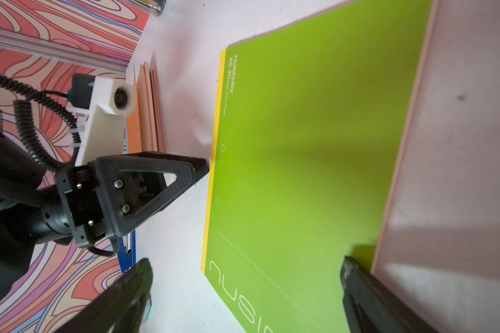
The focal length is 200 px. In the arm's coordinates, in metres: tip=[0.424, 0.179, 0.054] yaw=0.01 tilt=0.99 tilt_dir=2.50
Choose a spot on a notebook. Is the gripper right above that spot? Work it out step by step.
Notebook: at (311, 148)
Going straight down, the gripper lands at: (303, 248)
Offset right in the image ≈ 0.009 m
Offset up in the image ≈ 0.057 m
Image right, in the arm's axes = (cos(yaw), sin(yaw)) = (cos(0.01), sin(0.01)) = (1.000, 0.010)
Image up, in the arm's axes = (-sin(yaw), cos(yaw)) = (-0.010, 1.000)
Move = offset right · image right + offset up · image up = 0.009 · (1.000, 0.010) + 0.057 · (-0.010, 1.000) = (0.008, 0.057) m
Target = tip + move = (0.424, 0.179) + (0.008, 0.057) = (0.432, 0.236) m
Length of the move = √(0.008² + 0.057²) = 0.058 m
Lined up (within 0.02 m)? 0.058 ≥ 0.02, so no
